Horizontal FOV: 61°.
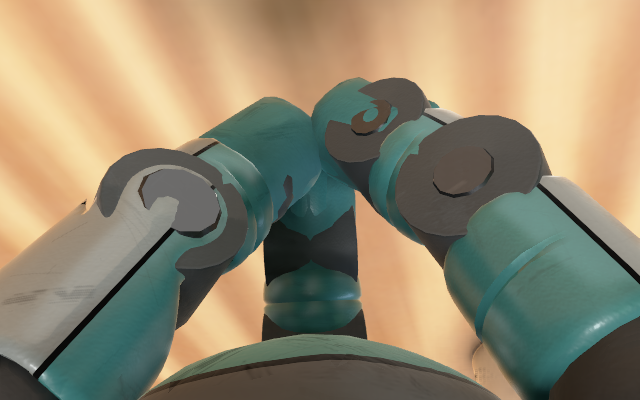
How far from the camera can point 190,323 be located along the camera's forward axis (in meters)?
0.311

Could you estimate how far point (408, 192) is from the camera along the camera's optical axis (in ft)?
0.281

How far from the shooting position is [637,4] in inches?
6.88

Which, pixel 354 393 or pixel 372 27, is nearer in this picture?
pixel 354 393

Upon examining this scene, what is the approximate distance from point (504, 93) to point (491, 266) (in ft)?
0.472

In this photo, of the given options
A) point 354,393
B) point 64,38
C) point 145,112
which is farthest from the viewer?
point 145,112

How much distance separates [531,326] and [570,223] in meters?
0.014

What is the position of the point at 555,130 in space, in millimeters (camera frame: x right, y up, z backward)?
(93, 27, -214)

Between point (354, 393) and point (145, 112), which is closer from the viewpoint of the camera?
point (354, 393)

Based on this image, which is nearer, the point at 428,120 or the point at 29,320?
the point at 29,320

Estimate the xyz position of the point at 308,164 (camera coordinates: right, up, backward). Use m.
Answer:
(-0.002, 0.007, -0.110)

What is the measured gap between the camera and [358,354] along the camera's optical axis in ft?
0.116

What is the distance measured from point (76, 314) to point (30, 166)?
0.177 metres

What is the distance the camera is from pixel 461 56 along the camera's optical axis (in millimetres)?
186

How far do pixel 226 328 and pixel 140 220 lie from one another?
25.5cm

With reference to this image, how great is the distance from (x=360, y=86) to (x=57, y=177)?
6.25 inches

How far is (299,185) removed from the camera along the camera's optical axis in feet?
0.354

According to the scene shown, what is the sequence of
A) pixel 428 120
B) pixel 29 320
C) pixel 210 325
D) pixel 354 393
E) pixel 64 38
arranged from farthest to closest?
pixel 210 325 > pixel 64 38 > pixel 428 120 > pixel 29 320 > pixel 354 393

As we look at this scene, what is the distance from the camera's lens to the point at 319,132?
11.0 centimetres

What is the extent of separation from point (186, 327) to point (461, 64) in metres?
0.215

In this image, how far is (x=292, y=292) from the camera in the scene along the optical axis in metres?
0.119

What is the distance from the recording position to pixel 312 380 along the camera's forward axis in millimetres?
32

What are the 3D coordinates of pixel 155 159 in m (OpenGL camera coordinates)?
(-0.026, 0.006, -0.085)
